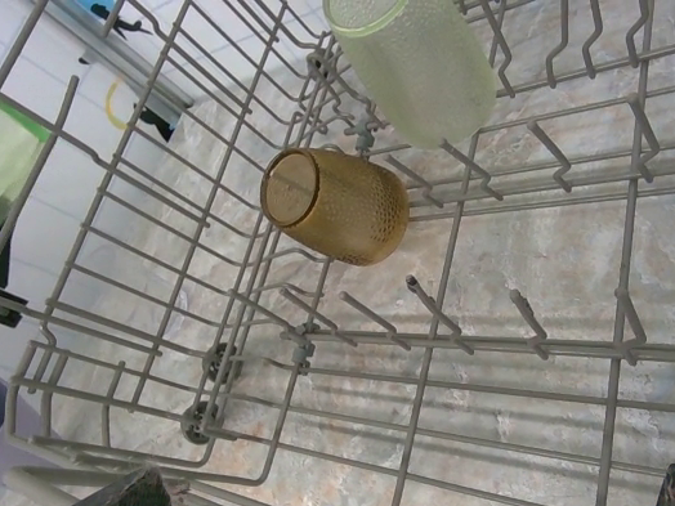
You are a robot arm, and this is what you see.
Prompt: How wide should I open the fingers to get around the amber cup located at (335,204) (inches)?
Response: ~2.5 inches

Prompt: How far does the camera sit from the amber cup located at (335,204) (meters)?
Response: ~0.297 meters

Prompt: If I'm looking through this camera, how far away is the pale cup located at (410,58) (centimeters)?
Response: ~28.4 centimeters

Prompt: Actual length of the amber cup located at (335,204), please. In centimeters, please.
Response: ~9.6 centimeters

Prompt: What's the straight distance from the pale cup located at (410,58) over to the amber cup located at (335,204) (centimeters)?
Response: ~9.2 centimeters

